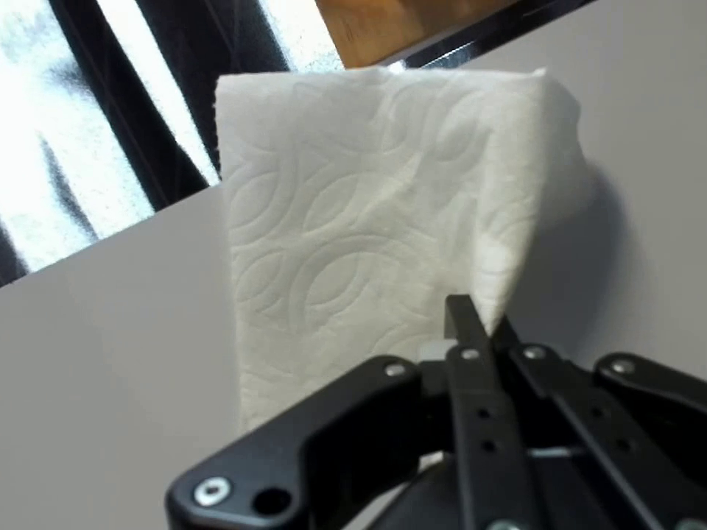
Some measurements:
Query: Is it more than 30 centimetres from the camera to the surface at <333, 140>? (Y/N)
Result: N
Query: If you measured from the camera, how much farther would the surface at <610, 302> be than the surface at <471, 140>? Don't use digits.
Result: Three centimetres
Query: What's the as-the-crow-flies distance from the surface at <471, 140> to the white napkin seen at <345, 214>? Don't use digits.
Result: Four centimetres
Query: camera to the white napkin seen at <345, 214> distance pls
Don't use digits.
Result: Sixteen centimetres
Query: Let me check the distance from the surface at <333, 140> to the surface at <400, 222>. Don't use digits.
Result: Three centimetres
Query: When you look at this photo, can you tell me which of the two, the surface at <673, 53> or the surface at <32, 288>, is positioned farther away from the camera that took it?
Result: The surface at <32, 288>
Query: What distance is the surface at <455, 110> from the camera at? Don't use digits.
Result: Fifteen centimetres
